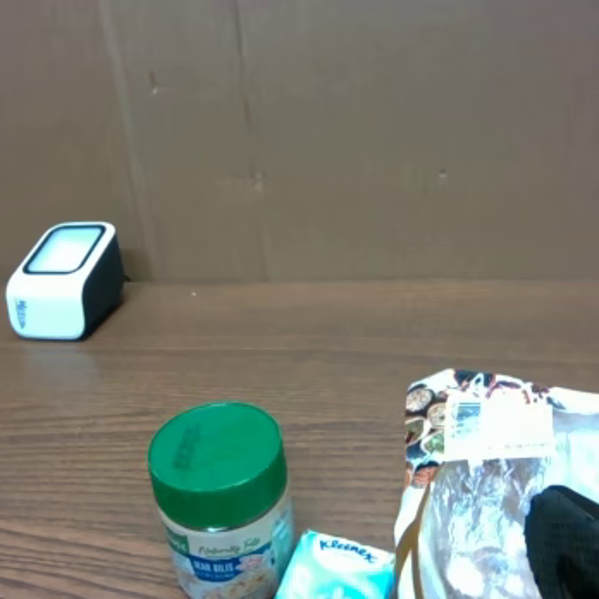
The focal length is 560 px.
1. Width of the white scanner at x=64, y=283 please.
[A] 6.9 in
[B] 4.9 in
[B]
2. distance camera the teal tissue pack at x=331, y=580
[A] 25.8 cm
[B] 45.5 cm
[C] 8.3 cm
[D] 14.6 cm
[A]
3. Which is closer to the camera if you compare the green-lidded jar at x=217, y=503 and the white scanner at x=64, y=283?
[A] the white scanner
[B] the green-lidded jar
[B]
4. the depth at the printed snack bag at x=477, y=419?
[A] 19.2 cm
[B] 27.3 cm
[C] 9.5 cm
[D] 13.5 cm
[B]
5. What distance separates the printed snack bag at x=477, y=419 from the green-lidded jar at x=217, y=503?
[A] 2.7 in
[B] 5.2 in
[B]
